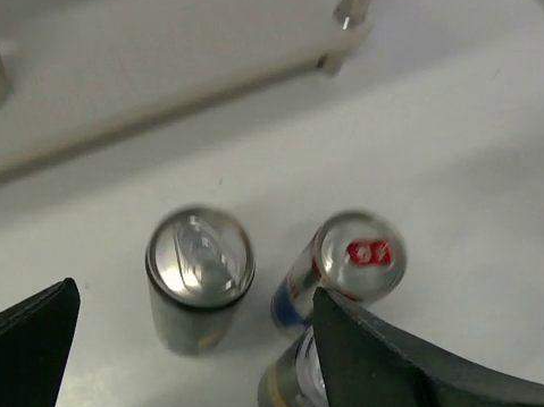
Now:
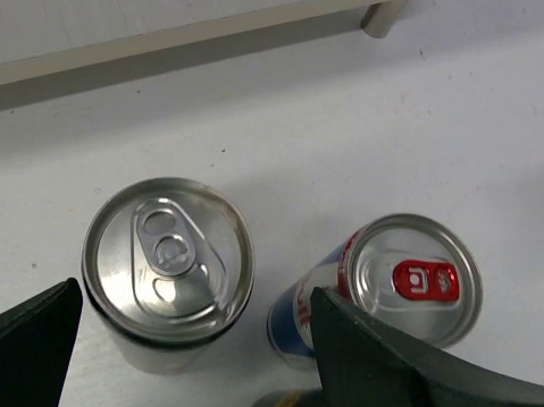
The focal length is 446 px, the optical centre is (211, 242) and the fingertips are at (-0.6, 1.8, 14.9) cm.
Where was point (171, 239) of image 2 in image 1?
[200, 245]
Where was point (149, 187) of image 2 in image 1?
[183, 212]
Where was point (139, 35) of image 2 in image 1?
[145, 103]
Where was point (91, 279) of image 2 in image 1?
[154, 275]
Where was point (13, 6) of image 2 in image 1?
[52, 94]
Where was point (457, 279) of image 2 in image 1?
[389, 248]
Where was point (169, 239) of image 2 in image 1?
[199, 245]
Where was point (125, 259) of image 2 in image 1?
[174, 260]
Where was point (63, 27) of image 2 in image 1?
[90, 105]
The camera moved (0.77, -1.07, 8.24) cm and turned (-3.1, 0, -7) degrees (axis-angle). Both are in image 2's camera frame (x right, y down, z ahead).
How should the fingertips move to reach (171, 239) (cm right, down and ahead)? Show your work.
Same point in image 1: (200, 245)
Lens distortion: small
Corrected for the turn = (200, 245) rotated by (3.1, 0, 7) degrees = (201, 220)
Disparity in x = 201 - 171 = 30 px
Pixels from centre = 201 - 211 = -10 px
Depth = (focal length × move right - pixels from centre × move ahead) / disparity = (446 × 0.77 - (-10) × 8.24) / 30 = (343.42 - (-82.4)) / 30 = 425.82 / 30 = 14.2 cm
Right of the camera = (x - centre x) × depth / focal length = (171 - 211) × 14.2 / 446 = -1.3 cm
Down from the camera = (y - centre y) × depth / focal length = (239 - 242) × 14.2 / 446 = -0.1 cm
Offset = (right, down, depth) - fingertips = (-1.3, -0.1, 14.2) - (-0.6, 1.8, 14.9) = (-0.7, -1.9, -0.7) cm
Would the fingertips close on that exact spot? maybe
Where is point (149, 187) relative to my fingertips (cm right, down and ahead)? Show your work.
Same point in image 1: (183, 212)
Lens distortion: small
Corrected for the turn = (183, 212) rotated by (3.1, 0, 7) degrees = (188, 184)
Disparity in x = 188 - 149 = 39 px
Pixels from centre = 188 - 211 = -23 px
Depth = (focal length × move right - pixels from centre × move ahead) / disparity = (446 × 0.77 - (-23) × 8.24) / 39 = (343.42 - (-189.52)) / 39 = 532.94 / 39 = 13.7 cm
Right of the camera = (x - centre x) × depth / focal length = (149 - 211) × 13.7 / 446 = -1.9 cm
Down from the camera = (y - centre y) × depth / focal length = (187 - 242) × 13.7 / 446 = -1.7 cm
Offset = (right, down, depth) - fingertips = (-1.9, -1.7, 13.7) - (-0.6, 1.8, 14.9) = (-1.3, -3.5, -1.2) cm
Would the fingertips close on that exact spot? no
